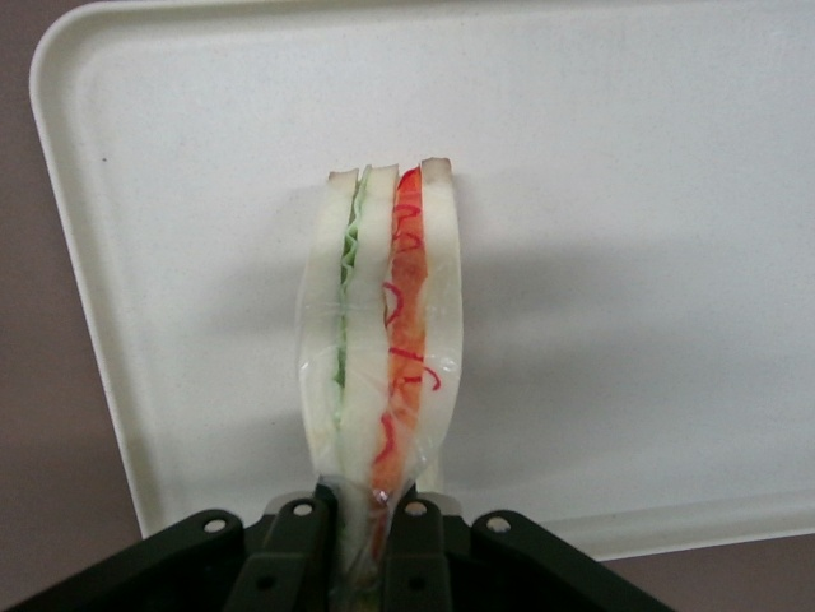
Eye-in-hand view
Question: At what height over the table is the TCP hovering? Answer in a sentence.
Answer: To bring its tips level with the table, the hand must descend 7.2cm.

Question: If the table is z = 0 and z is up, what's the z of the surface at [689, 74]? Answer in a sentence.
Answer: Measured up from the table, the surface at [689, 74] is at 0.0cm.

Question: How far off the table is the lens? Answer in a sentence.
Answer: The camera is 21.8cm above the table.

